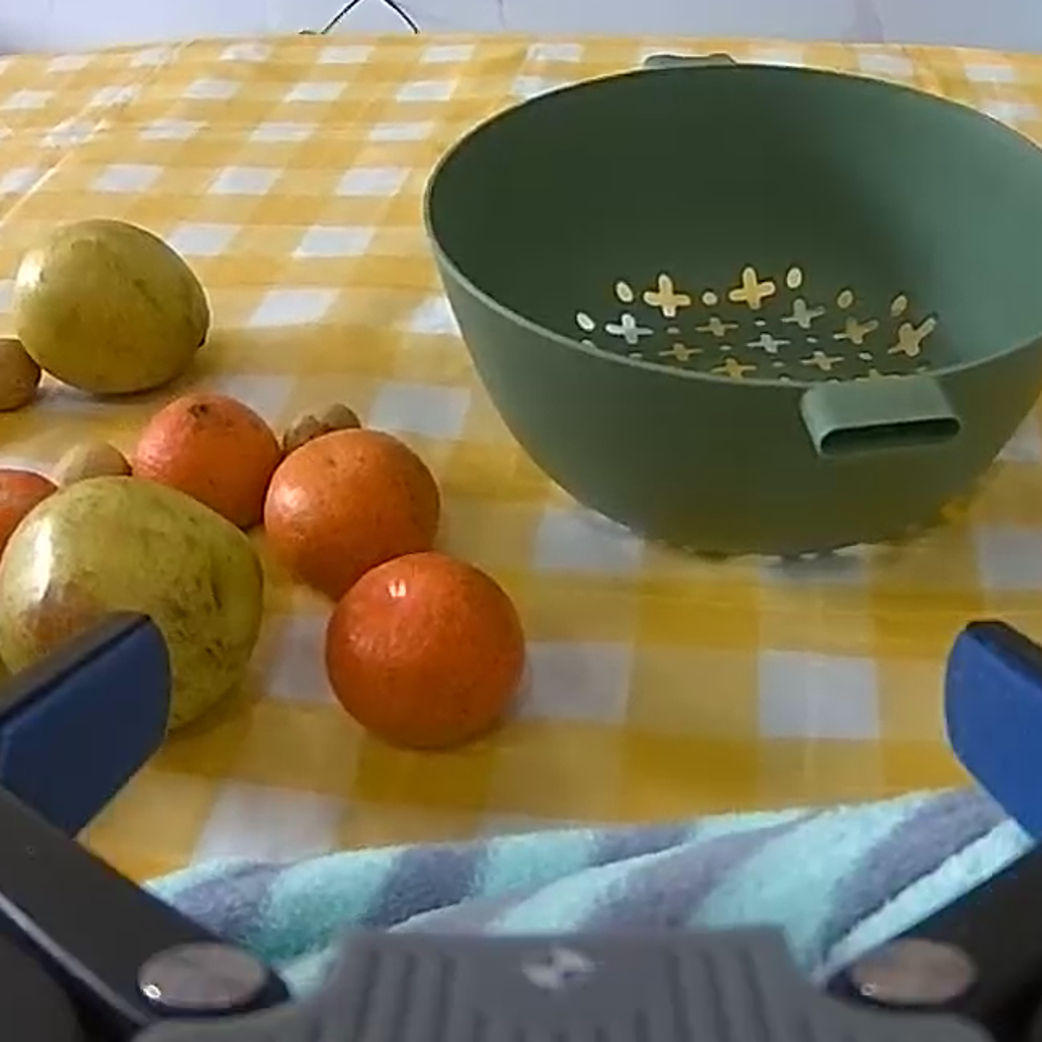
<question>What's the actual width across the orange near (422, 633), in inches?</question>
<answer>Approx. 1.8 in.</answer>
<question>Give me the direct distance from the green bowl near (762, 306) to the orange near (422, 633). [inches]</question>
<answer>Approx. 8.5 in.</answer>
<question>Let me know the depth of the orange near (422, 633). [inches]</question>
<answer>Approx. 10.3 in.</answer>
